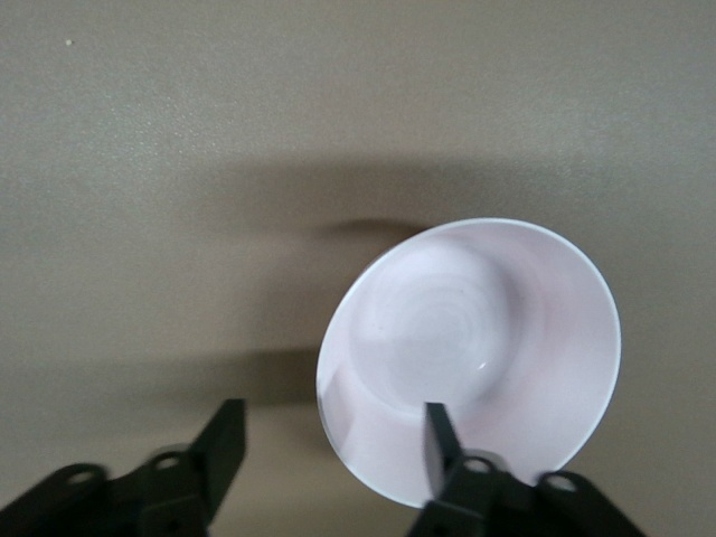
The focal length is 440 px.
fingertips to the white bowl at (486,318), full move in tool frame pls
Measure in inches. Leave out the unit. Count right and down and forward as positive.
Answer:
2.6, -1.5, 1.3
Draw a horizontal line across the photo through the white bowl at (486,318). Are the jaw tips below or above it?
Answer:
below
